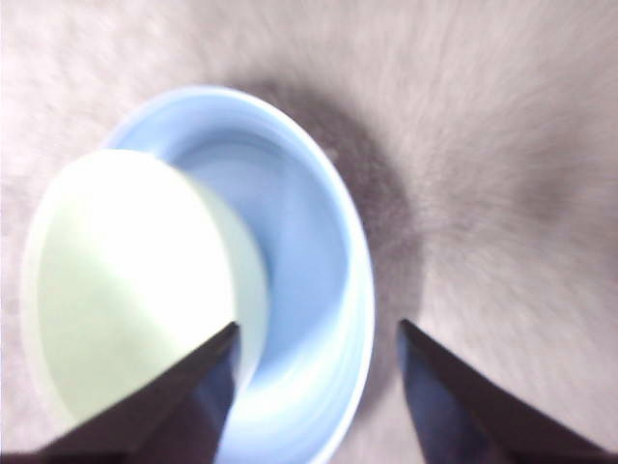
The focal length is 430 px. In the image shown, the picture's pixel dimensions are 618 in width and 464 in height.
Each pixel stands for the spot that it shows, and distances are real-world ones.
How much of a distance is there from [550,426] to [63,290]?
0.758ft

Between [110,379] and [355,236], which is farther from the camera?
[110,379]

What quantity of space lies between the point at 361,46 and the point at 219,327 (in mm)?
149

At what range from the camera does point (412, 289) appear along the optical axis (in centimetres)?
18.0

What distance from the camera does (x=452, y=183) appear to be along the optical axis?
172 mm

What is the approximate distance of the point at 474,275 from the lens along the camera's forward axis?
0.168 meters

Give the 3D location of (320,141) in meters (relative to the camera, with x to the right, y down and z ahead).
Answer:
(0.002, -0.041, 0.201)

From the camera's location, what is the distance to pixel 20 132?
1.113ft

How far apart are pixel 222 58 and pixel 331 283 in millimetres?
135

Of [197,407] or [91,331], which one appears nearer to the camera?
[197,407]

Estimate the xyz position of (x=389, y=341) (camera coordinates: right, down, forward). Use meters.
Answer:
(0.031, 0.047, 0.185)

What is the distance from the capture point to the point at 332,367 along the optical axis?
7.55 inches

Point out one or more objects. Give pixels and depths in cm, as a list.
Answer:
- bowl (126, 291): 23.8 cm

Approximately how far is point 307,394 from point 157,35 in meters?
0.219

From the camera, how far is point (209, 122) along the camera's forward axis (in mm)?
225

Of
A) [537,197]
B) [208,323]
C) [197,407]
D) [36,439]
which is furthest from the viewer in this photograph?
[36,439]

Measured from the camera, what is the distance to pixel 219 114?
8.50 inches

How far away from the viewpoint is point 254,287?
192mm
